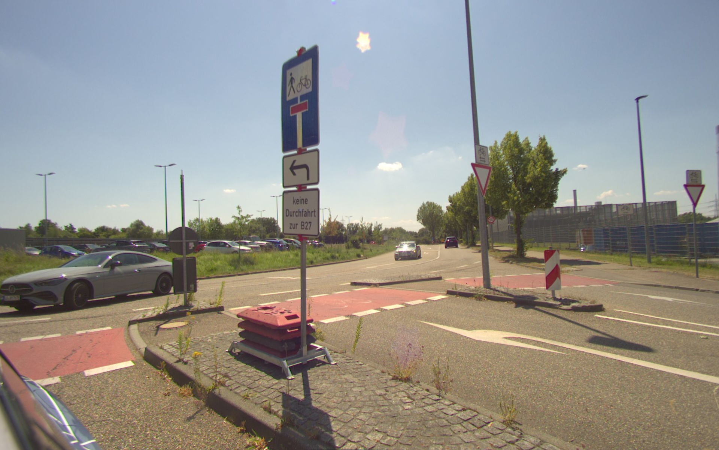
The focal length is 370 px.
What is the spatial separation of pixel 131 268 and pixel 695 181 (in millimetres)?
17595

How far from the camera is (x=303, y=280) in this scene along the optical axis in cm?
1553

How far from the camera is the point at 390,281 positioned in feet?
35.9

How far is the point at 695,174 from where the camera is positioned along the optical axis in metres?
12.0

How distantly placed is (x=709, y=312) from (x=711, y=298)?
2.33 m

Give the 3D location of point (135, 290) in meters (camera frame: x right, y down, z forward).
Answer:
(-6.35, 1.89, 10.88)

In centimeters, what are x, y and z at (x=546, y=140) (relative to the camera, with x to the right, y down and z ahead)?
(1098, -462, 2135)

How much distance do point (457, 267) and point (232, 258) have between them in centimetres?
1488

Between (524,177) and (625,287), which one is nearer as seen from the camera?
(625,287)

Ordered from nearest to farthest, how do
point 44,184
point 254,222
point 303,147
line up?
point 303,147 < point 254,222 < point 44,184

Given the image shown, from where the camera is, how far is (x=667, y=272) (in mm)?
12797

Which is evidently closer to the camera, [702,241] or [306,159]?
[306,159]

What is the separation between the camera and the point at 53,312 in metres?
8.54

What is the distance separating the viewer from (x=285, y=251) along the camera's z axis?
115ft

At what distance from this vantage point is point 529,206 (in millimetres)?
21504

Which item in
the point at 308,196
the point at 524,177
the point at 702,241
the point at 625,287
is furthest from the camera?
the point at 702,241

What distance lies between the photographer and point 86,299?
938 centimetres

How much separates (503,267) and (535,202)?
5966 millimetres

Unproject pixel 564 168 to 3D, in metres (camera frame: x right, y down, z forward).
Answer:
(11.67, -3.00, 20.73)

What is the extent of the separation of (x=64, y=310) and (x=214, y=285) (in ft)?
21.3

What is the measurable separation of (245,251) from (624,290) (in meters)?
24.6

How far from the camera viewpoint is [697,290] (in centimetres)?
962

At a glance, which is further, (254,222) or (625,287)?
(254,222)
